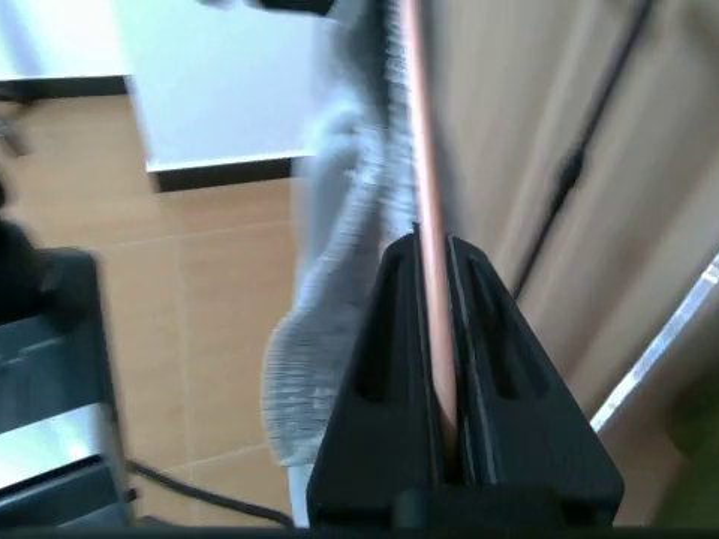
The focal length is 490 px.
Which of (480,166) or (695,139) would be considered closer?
(695,139)

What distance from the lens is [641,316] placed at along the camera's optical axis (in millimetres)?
742

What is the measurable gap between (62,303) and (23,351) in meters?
0.060

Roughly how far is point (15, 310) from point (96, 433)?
0.517 ft

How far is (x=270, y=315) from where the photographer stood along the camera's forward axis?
1.580 meters

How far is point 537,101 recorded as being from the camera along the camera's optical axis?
2.848 feet

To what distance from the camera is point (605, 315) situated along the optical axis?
792mm

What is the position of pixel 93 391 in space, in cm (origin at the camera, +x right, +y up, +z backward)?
(-23.5, -10.9, -45.2)

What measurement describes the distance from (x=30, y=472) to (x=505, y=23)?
0.876m

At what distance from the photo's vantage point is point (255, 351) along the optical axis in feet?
4.900

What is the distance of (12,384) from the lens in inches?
17.74

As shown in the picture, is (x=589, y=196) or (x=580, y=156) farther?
(x=589, y=196)

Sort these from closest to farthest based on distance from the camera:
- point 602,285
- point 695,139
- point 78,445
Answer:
point 78,445
point 695,139
point 602,285

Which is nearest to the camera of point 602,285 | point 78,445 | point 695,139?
point 78,445

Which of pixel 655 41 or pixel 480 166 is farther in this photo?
pixel 480 166

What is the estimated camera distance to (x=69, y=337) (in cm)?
49.0

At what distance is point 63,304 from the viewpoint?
516 millimetres

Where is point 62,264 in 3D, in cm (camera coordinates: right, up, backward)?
(-31.8, 0.5, -55.0)

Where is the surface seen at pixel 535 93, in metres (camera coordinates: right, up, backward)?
(0.319, 0.318, -0.863)

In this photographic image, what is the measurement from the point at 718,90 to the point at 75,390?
747 millimetres

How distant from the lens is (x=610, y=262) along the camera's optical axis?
2.523ft

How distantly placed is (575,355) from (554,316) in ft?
0.352

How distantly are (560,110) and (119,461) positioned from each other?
763 millimetres
